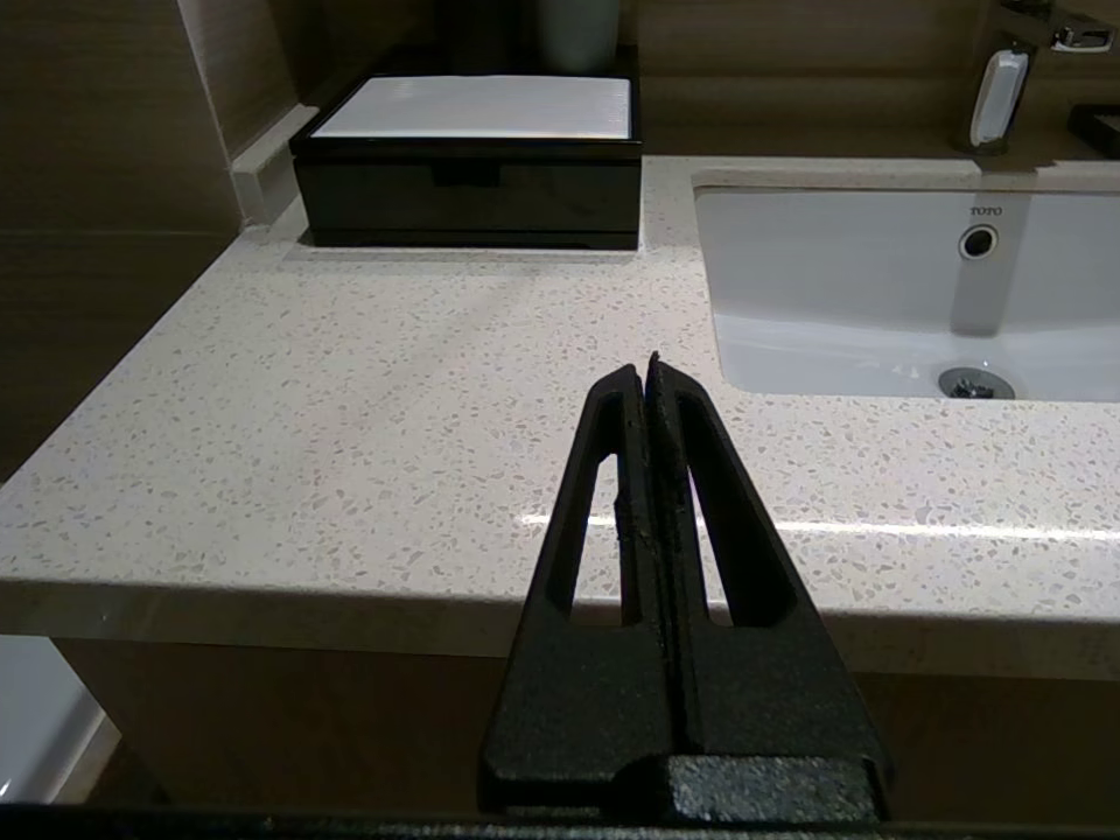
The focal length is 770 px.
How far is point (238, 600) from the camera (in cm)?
29.2
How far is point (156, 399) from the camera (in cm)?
38.0
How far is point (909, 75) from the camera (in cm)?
66.7
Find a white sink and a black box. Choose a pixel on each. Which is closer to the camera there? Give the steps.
White sink: pixel (838, 340), depth ≈ 67.6 cm
Black box: pixel (470, 175), depth ≈ 47.1 cm
Compare the depths: 47.1 < 67.6
Closer: black box
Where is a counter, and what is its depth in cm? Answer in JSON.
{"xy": [359, 410], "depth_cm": 37.1}
